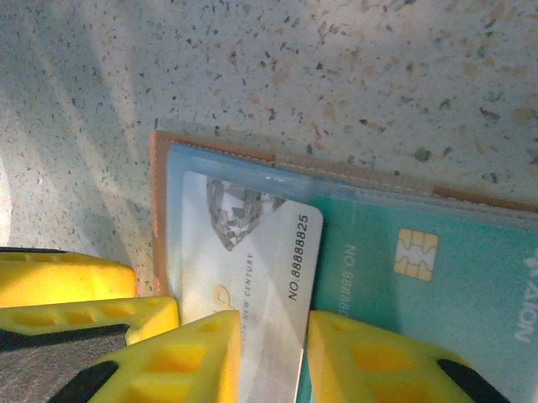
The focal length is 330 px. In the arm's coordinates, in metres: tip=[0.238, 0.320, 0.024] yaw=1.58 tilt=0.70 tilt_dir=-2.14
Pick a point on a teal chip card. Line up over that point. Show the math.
Teal chip card: at (437, 278)
Going straight down, the gripper lands at: (287, 318)
Error right in the image ≈ 0.040 m
Error up in the image ≈ 0.020 m
Image right, in the arm's axes = (cos(yaw), sin(yaw)) = (cos(1.58), sin(1.58)) = (-0.009, 1.000)
Image up, in the arm's axes = (-sin(yaw), cos(yaw)) = (-1.000, -0.009)
Move = error right * image right + error up * image up = 0.040 * (-0.009, 1.000) + 0.020 * (-1.000, -0.009) = (-0.020, 0.040) m
New position = tip + move = (0.238, 0.320) + (-0.020, 0.040) = (0.218, 0.360) m
Distance to move = sqrt((-0.020)^2 + 0.040^2) = 0.045 m
Already lined up (within 0.02 m)? 0.045 >= 0.02, so no
